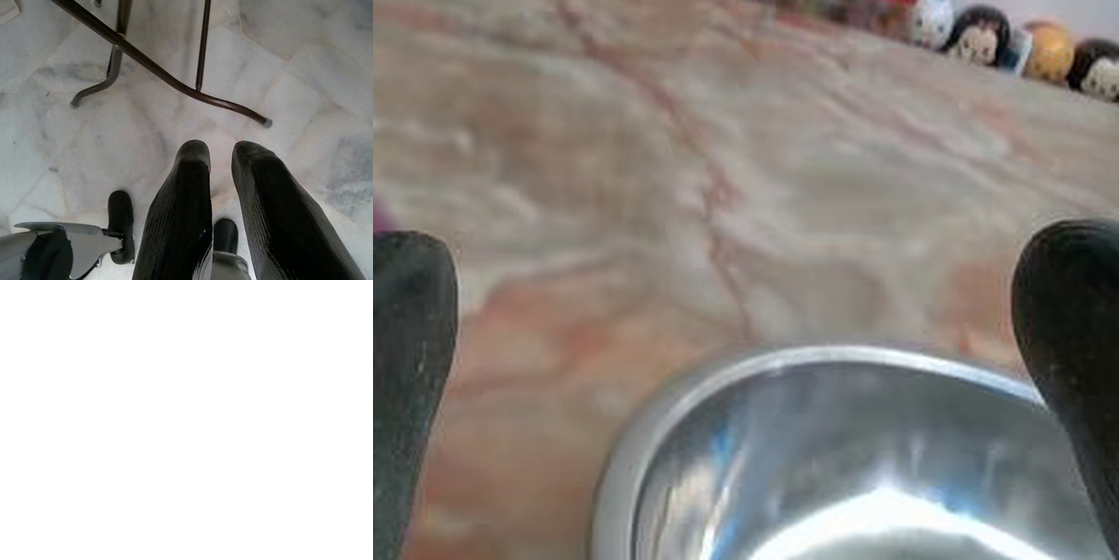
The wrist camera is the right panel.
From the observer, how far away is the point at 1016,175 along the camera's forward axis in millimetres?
599

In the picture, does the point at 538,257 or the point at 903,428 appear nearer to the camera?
the point at 903,428

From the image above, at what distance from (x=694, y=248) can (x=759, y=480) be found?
0.551 feet

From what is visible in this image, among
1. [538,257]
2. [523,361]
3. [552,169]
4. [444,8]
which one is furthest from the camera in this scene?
[444,8]

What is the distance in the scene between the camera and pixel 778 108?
23.21 inches

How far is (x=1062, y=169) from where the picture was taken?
2.074ft

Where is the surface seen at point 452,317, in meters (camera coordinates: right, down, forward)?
(-0.033, 0.004, 0.102)

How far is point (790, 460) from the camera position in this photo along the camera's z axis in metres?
0.235

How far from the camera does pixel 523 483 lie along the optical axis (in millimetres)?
238

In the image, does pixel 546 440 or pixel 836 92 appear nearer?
pixel 546 440

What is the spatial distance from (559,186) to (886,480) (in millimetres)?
211

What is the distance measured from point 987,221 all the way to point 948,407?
27.2 centimetres

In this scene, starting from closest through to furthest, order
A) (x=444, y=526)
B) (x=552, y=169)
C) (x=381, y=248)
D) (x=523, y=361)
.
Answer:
(x=381, y=248) < (x=444, y=526) < (x=523, y=361) < (x=552, y=169)

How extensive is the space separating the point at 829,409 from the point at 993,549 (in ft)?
0.193

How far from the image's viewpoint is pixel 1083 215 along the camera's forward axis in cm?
55.6

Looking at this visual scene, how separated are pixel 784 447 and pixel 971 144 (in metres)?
0.442

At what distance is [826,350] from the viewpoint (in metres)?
0.243

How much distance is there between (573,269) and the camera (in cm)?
34.0

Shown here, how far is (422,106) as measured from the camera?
437mm

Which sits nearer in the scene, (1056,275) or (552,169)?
(1056,275)

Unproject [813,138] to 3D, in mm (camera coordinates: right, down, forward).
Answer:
(40, -84, 551)

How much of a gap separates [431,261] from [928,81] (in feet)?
2.342

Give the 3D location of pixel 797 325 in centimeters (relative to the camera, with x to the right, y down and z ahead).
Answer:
(1.9, 1.7, 34.8)
